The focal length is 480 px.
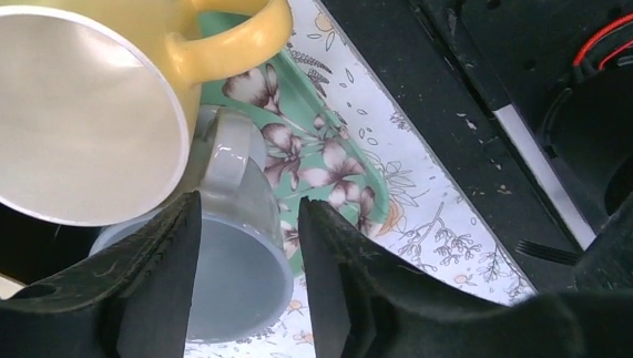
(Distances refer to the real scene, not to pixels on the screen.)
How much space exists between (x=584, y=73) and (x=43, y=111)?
0.254 metres

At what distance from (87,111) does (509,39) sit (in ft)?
0.665

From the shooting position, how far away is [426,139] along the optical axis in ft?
1.000

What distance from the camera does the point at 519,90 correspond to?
260mm

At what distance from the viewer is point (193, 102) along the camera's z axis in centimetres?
14.9

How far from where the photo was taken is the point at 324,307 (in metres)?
0.104

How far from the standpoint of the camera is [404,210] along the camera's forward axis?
31.8cm

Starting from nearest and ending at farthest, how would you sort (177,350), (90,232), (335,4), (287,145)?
(177,350) < (90,232) < (335,4) < (287,145)

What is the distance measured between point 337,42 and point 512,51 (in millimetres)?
87

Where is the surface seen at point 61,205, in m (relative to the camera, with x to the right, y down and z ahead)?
(-0.091, 0.010, 0.161)

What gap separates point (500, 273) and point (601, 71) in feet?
0.557

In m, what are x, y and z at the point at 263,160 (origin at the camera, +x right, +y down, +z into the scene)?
(-0.031, -0.011, 0.274)

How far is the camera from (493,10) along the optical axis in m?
0.232

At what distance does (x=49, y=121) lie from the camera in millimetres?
179

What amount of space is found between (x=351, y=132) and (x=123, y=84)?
12.8cm

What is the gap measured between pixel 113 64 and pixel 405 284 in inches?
7.25

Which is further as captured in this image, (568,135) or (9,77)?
(568,135)

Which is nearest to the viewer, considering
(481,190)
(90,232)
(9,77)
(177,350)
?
(177,350)

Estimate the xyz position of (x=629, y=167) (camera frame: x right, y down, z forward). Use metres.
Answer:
(0.131, -0.005, 0.218)

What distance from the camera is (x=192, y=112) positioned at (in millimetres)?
146

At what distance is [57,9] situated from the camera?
0.374 feet

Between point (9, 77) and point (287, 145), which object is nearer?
point (9, 77)
